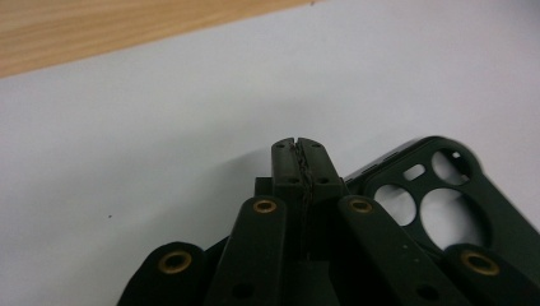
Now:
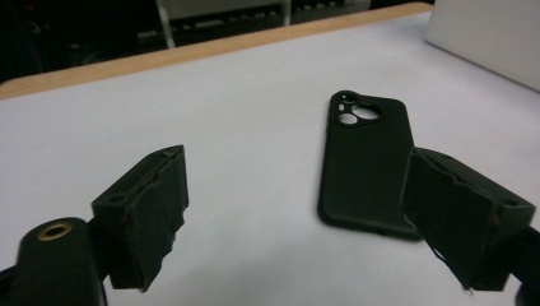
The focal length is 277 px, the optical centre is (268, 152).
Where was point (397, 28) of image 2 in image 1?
out of view
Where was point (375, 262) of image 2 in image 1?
out of view
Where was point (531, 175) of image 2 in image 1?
out of view
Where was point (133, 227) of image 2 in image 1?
on the gripper
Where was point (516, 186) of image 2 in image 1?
out of view
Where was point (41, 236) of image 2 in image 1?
on the gripper
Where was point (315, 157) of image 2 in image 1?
out of view
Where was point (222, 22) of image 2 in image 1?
out of view
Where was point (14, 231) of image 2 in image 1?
out of view
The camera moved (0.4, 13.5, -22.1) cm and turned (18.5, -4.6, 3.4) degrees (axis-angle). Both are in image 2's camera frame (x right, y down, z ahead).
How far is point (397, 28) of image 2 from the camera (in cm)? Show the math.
Same point in image 1: out of view, so can't triangulate
Estimated depth: about 45.8 cm
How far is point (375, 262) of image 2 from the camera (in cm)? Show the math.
Same point in image 1: out of view, so can't triangulate
Estimated depth: about 17.6 cm
